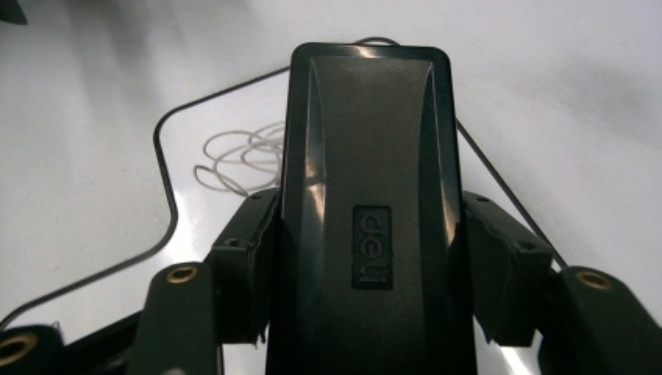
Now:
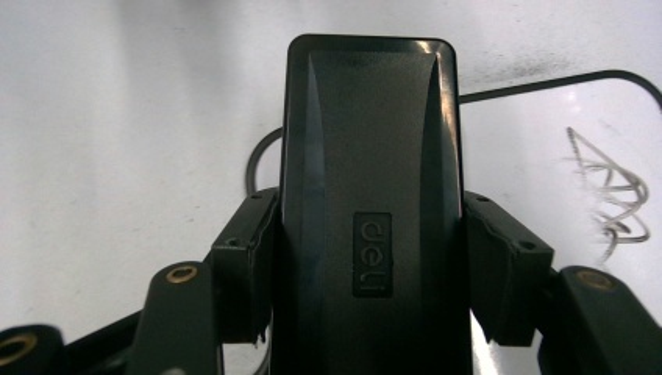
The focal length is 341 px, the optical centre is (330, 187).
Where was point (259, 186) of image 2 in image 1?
[163, 142]
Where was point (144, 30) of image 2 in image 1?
[94, 84]
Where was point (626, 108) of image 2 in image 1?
hidden
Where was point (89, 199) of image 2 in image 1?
[65, 174]
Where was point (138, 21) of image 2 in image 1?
[90, 81]
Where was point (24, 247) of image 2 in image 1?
[27, 208]
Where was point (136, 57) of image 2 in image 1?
[90, 98]
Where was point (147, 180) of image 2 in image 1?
[99, 157]
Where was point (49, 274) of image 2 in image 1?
[42, 218]
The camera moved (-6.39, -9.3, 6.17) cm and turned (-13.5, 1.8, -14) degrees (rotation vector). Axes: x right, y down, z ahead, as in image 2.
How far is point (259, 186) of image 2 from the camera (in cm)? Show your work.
Match in image 1: (163, 142)
Lens distortion: small
Corrected for the turn = (163, 142) rotated by (13.5, -1.8, 14) degrees = (164, 10)
Shift in y = 10 − 186 = -176 px
Pixels from centre = 10 − 187 = -177 px
Depth = (focal length × move down − pixels from centre × move ahead) / shift = (341 × (-9.3) − (-177) × 6.17) / (-176) = (-3171.3 − (-1092.09)) / (-176) = -2079.21 / (-176) = 11.8 cm
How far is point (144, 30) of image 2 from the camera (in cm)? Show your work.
Match in image 1: (94, 84)
Lens distortion: small
Corrected for the turn = (94, 84) rotated by (13.5, -1.8, 14) degrees = (93, -83)
Shift in y = -83 − 30 = -113 px
Pixels from centre = -83 − 187 = -270 px
Depth = (focal length × move down − pixels from centre × move ahead) / shift = (341 × (-9.3) − (-270) × 6.17) / (-113) = (-3171.3 − (-1665.9)) / (-113) = -1505.4 / (-113) = 13.3 cm
